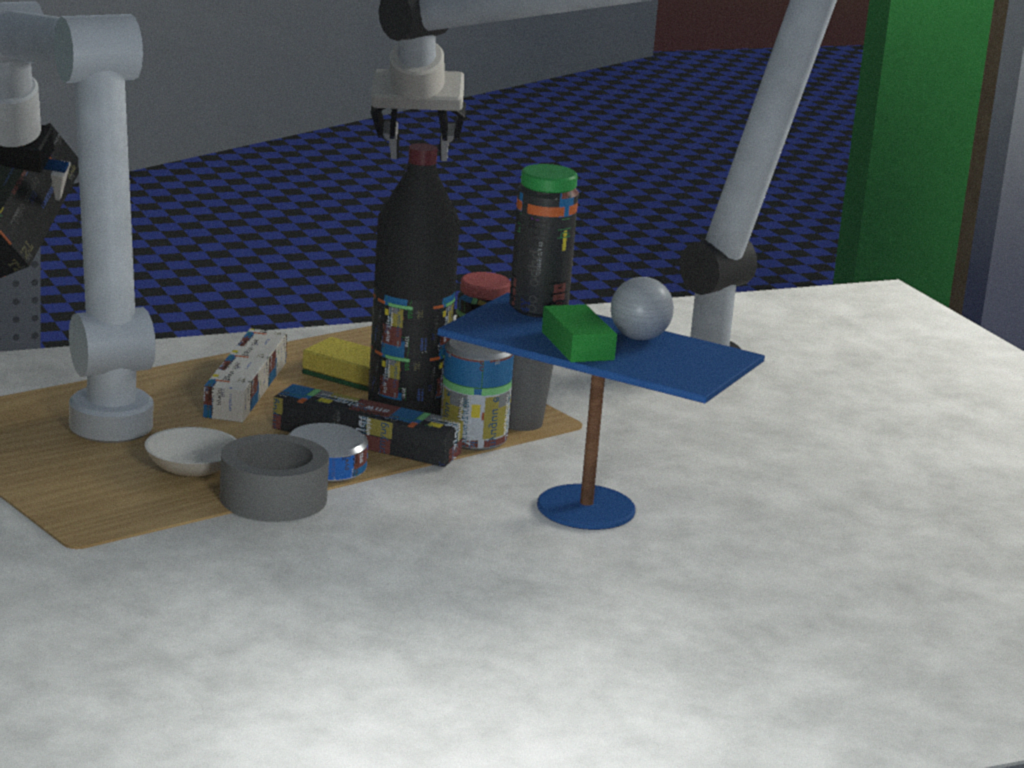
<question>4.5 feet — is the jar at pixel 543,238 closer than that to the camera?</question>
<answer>no</answer>
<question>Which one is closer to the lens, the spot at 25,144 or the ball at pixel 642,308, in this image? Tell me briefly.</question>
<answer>The closer one is the ball at pixel 642,308.</answer>
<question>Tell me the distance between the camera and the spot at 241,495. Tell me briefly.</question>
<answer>Depth: 7 feet.</answer>
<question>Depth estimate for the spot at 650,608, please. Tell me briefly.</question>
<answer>7 feet.</answer>
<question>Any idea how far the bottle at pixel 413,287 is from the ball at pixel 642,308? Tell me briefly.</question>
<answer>roughly 1 foot</answer>
